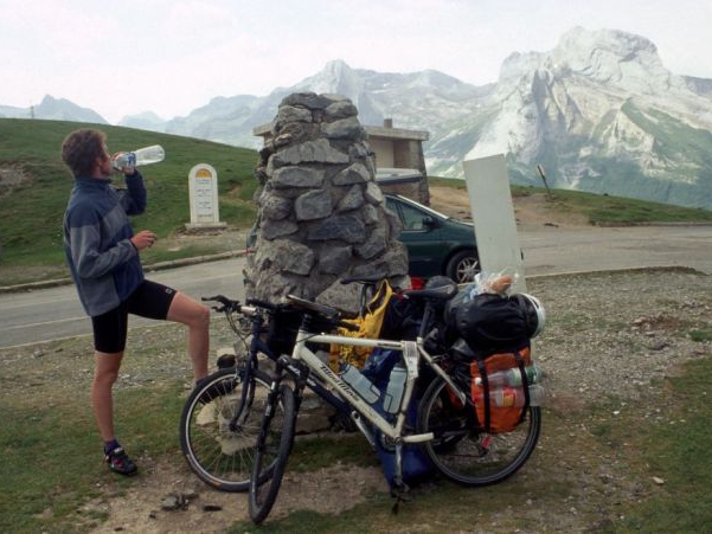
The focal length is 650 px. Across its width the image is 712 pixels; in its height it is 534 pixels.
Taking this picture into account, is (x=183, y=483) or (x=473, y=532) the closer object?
(x=473, y=532)

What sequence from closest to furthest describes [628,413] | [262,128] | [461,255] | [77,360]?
[628,413]
[77,360]
[461,255]
[262,128]

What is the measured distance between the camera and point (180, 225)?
2393 cm

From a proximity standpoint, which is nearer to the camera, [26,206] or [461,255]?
[461,255]

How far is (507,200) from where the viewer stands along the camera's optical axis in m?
4.88

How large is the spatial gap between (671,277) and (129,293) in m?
9.74

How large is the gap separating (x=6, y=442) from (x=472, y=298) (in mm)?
3743

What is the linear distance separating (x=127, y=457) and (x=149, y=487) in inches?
12.2

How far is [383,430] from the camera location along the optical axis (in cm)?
376

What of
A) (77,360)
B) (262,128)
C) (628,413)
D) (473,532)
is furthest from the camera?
(262,128)

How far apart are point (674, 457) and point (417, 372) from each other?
1.84m

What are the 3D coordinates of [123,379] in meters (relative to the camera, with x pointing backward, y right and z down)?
(-6.70, -2.40, 1.16)

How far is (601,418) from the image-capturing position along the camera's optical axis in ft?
16.2

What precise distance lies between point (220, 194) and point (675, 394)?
25.5 metres

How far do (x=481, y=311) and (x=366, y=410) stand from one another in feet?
2.89

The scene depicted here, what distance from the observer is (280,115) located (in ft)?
18.8

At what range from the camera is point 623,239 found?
1898cm

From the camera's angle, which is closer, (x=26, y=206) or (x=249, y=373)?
(x=249, y=373)

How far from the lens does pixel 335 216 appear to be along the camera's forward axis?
5.52 metres

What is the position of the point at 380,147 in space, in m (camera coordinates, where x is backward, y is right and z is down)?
(-25.30, 0.98, -4.70)

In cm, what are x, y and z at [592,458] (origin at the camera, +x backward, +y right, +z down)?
(-425, 157, 127)

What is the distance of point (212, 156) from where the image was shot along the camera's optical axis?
39059 millimetres

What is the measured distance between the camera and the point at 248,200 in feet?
92.2
